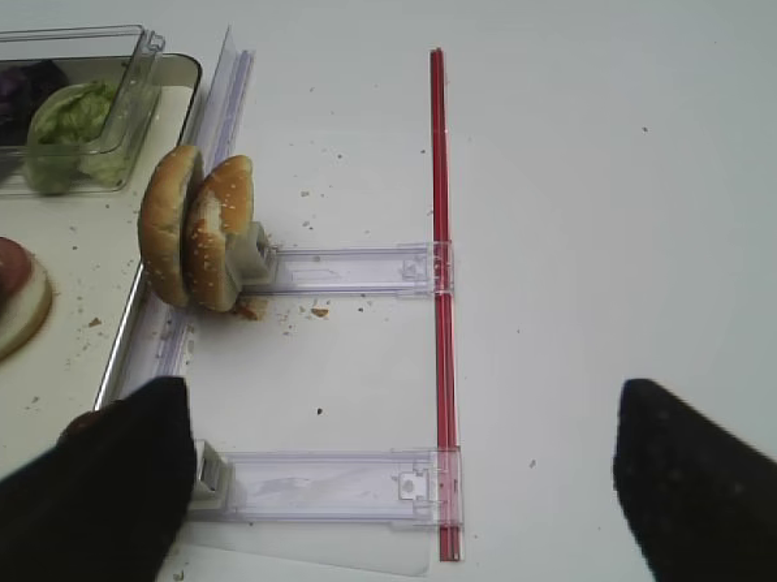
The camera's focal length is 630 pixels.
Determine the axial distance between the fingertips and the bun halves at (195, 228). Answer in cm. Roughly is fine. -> Roughly 22 cm.
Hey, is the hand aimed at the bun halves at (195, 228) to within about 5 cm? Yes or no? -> no
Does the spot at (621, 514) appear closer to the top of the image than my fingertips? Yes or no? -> No.
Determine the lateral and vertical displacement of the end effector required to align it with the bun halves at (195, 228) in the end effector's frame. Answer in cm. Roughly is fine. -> 11 cm to the left, then 4 cm down.
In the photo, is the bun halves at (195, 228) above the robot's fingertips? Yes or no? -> Yes.
